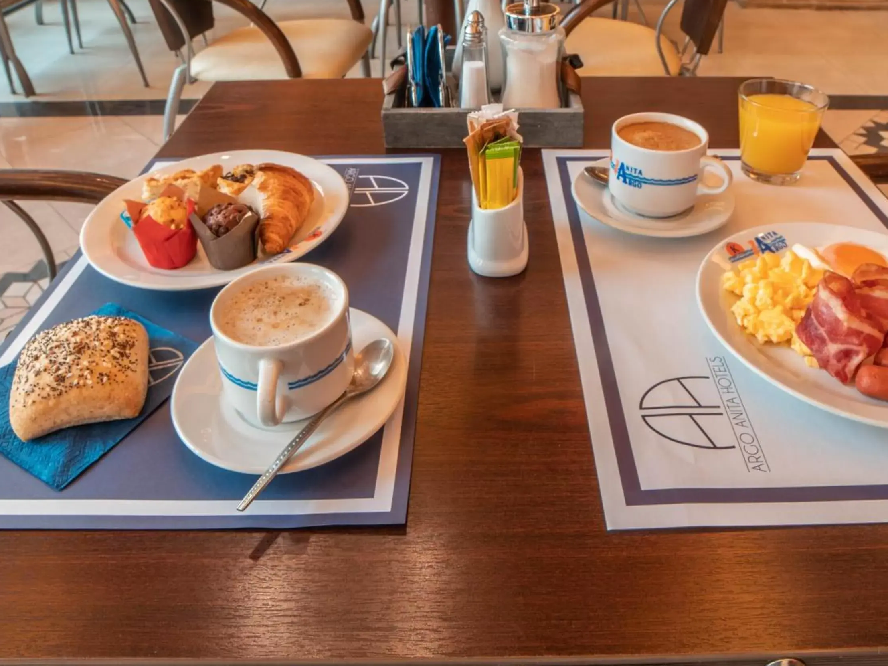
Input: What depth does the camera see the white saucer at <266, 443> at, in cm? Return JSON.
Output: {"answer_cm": 58.2}
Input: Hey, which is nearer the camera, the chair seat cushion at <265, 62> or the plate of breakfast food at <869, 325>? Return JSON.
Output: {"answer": "plate of breakfast food"}
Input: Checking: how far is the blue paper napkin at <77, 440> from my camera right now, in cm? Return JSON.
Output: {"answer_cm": 60.5}
